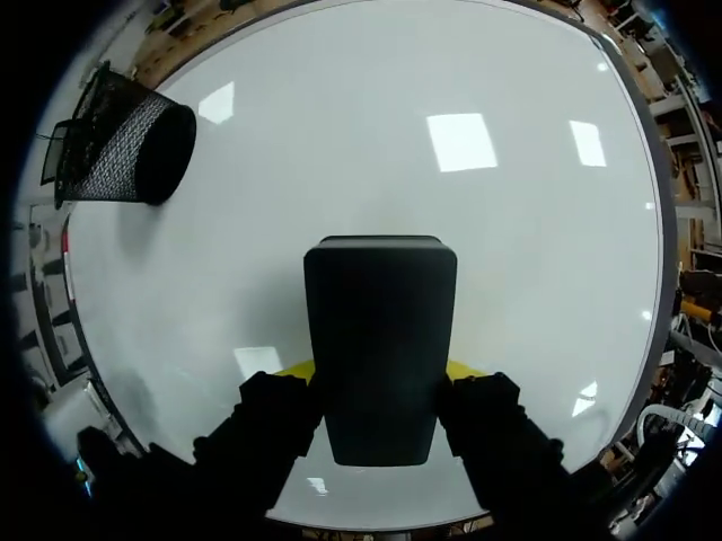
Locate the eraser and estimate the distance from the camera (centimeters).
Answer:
[382, 339], 7.8 centimeters

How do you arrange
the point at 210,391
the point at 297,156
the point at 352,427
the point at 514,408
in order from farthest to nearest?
1. the point at 210,391
2. the point at 297,156
3. the point at 352,427
4. the point at 514,408

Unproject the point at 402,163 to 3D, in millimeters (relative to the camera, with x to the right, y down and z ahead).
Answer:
(14, -54, 111)

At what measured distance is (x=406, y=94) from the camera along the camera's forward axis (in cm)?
10.4

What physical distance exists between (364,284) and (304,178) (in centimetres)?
7.4

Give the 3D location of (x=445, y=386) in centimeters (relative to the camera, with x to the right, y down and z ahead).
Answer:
(2.8, 4.6, 8.4)

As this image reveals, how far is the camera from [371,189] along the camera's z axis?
0.114 m

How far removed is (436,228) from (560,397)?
0.178 meters

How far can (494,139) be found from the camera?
0.348 feet

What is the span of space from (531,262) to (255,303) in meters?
0.164

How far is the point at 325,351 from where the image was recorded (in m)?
0.080

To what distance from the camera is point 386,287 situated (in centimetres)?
7.5

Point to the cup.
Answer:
[124,145]

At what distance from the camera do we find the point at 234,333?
131 mm

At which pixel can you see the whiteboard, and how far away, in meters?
(452, 170), 0.111 meters

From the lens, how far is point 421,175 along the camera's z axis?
0.367ft

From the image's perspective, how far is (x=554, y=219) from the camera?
0.111 meters

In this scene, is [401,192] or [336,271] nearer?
[336,271]

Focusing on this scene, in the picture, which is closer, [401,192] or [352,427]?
[352,427]

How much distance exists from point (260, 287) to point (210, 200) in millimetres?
66
